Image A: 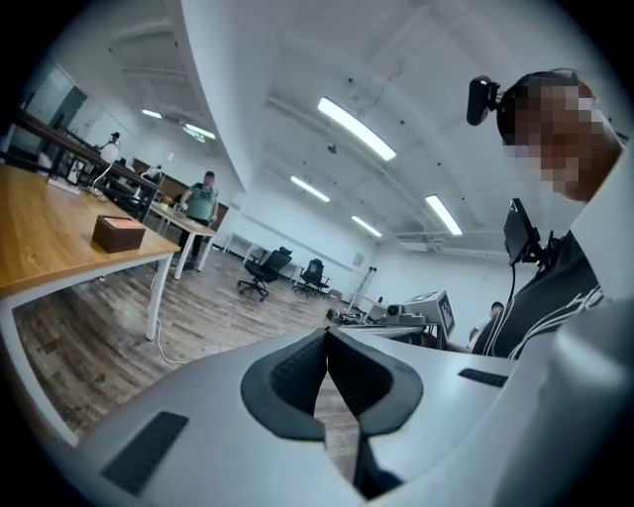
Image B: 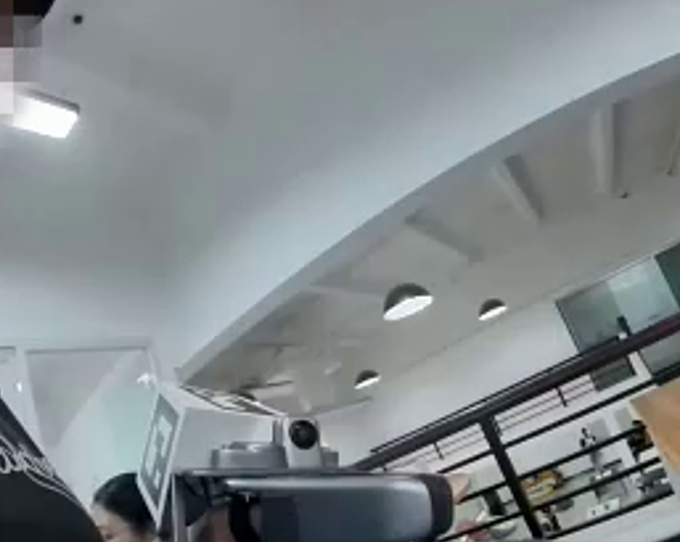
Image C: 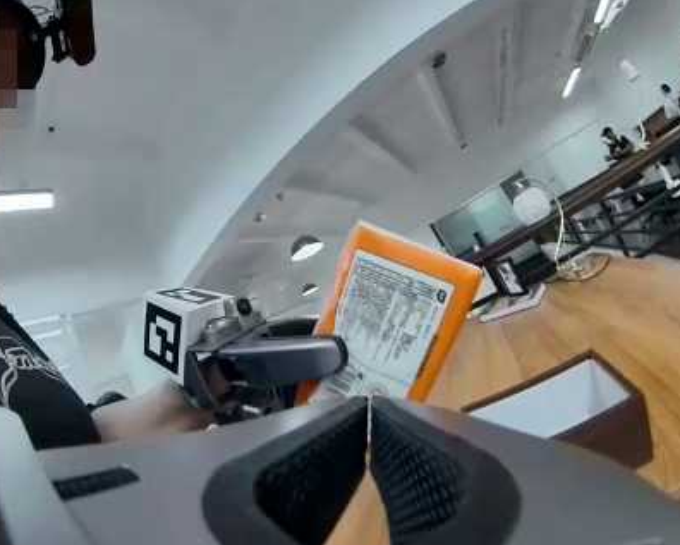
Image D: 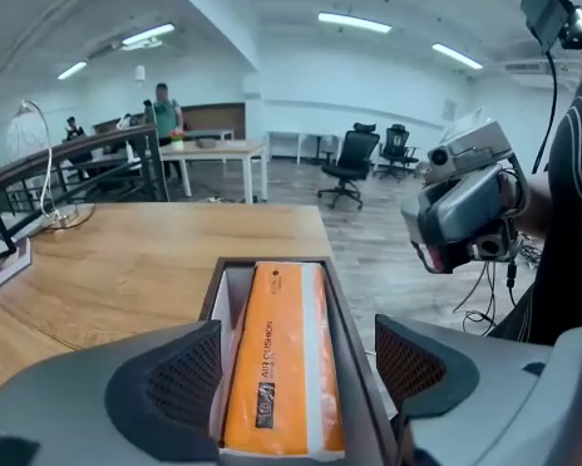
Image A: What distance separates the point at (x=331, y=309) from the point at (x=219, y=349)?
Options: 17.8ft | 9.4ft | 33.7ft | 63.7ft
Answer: 9.4ft
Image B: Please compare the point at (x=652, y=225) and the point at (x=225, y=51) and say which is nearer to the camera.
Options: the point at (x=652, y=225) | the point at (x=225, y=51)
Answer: the point at (x=225, y=51)
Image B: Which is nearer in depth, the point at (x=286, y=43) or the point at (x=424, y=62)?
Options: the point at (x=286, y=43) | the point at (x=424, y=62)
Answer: the point at (x=424, y=62)
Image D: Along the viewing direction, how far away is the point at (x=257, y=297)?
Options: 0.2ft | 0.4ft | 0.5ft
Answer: 0.5ft
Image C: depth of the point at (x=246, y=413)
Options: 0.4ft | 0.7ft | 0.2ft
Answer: 0.7ft
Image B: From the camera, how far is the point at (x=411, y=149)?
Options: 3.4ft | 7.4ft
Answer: 7.4ft
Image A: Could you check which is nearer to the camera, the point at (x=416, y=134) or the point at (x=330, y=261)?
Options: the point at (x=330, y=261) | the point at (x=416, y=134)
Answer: the point at (x=416, y=134)
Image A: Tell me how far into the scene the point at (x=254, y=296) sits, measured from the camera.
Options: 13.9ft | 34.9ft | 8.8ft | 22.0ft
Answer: 8.8ft
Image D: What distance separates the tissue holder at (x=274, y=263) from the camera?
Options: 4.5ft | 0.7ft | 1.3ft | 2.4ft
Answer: 0.7ft
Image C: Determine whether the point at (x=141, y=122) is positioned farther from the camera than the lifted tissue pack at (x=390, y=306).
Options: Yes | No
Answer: Yes
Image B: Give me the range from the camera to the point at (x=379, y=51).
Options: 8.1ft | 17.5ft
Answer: 8.1ft
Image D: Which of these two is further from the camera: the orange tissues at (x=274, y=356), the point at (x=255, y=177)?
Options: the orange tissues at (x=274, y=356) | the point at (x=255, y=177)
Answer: the point at (x=255, y=177)
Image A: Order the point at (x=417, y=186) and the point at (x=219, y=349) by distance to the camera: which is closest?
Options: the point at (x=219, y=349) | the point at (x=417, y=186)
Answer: the point at (x=219, y=349)
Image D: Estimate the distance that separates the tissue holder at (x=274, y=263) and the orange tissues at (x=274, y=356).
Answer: 0.3ft.
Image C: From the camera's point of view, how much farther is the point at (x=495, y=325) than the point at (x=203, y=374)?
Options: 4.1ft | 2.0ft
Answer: 2.0ft
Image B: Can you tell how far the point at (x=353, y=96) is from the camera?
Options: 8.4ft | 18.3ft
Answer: 8.4ft
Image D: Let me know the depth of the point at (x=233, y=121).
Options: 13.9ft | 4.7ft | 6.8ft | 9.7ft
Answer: 13.9ft
